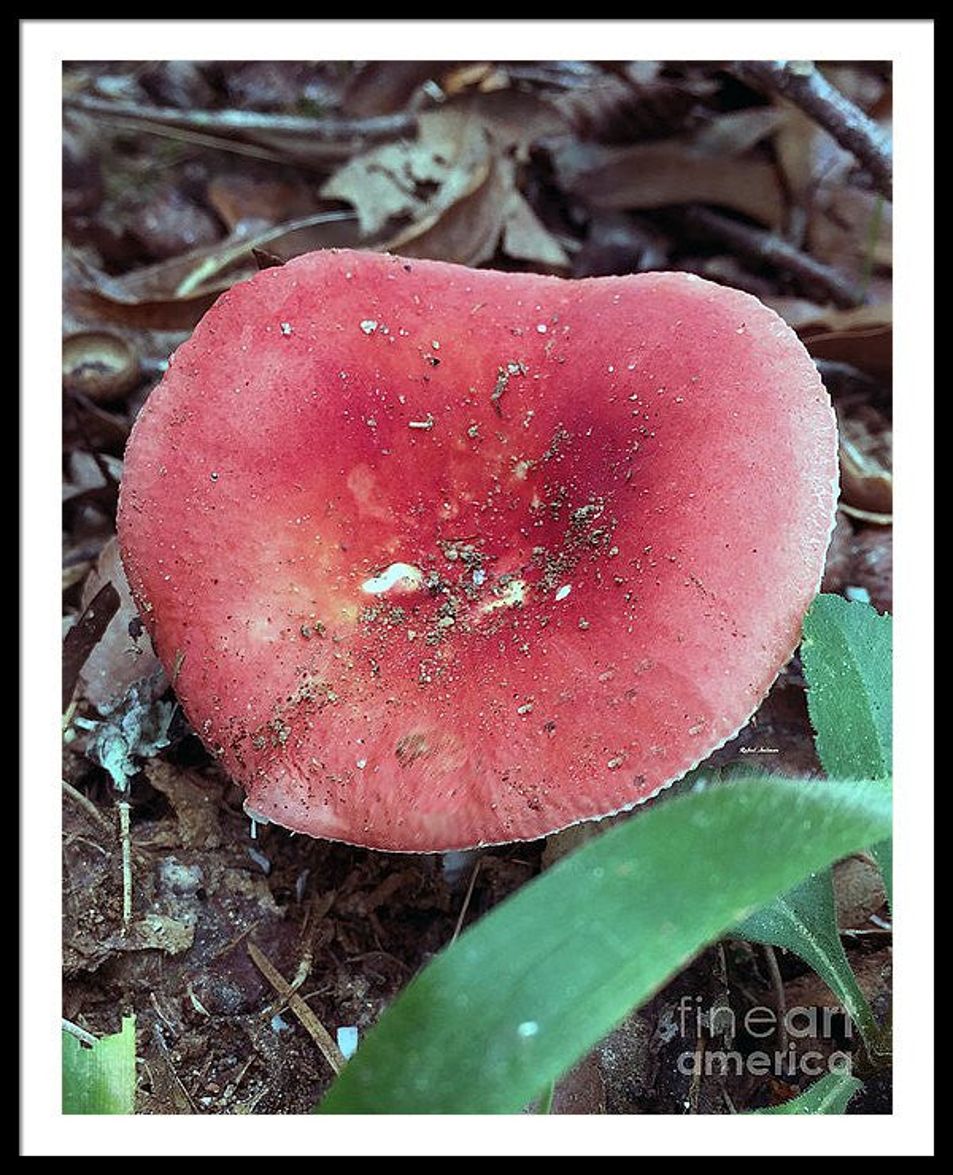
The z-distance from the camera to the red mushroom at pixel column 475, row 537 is 201 millimetres.
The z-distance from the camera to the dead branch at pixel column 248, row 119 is 264 millimetres.
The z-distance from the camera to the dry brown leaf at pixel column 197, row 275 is 255 millimetres.
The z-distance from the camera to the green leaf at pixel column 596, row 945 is 169 millimetres.
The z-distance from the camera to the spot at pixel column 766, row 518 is 186 millimetres.
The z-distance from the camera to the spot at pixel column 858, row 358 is 244 millimetres.
